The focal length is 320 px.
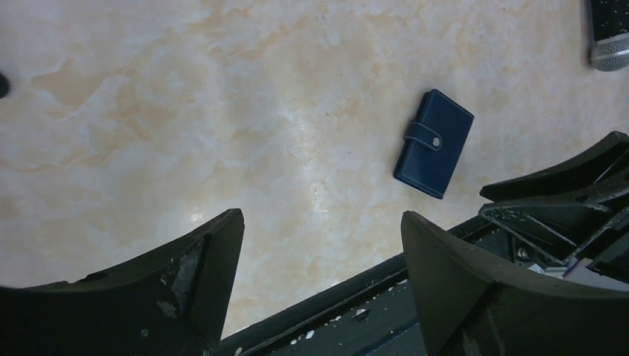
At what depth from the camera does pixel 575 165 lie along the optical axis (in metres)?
0.285

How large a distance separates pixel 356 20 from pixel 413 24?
0.071m

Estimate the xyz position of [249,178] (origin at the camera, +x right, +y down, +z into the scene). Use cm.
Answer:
(-6.3, 0.0, 28.8)

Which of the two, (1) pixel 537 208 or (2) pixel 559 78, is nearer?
(1) pixel 537 208

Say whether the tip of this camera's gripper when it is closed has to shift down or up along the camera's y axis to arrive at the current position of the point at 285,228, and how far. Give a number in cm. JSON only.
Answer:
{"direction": "down", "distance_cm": 2.9}

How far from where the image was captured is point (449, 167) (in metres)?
0.364

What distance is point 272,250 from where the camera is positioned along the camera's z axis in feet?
1.007

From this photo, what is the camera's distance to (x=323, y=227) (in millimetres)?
327

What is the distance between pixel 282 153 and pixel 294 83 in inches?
2.54

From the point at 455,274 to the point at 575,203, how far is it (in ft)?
0.785

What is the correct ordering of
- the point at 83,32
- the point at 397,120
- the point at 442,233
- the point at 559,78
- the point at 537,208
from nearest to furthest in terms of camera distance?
the point at 442,233 < the point at 83,32 < the point at 537,208 < the point at 397,120 < the point at 559,78

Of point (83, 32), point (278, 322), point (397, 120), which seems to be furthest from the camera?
point (397, 120)

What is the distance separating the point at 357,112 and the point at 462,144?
0.449ft

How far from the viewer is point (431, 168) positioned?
1.154 ft

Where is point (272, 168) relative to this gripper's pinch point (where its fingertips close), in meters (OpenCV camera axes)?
(-0.043, -0.028, 0.146)

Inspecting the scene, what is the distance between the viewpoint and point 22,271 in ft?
0.745

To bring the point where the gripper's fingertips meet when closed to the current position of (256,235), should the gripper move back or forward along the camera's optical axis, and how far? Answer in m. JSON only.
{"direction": "forward", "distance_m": 0.148}

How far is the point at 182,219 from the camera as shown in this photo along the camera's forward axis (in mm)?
268

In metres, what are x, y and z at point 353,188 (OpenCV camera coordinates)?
(0.035, 0.011, 0.336)

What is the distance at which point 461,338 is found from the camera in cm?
8.3

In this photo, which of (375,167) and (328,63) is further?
(375,167)

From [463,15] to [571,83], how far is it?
23.6 centimetres

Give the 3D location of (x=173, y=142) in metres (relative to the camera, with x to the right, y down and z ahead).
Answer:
(-0.118, -0.028, 0.257)

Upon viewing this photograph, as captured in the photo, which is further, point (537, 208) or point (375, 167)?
point (375, 167)

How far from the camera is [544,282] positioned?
7.1 cm

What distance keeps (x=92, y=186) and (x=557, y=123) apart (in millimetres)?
579

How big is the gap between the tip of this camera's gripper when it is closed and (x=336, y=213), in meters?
0.184
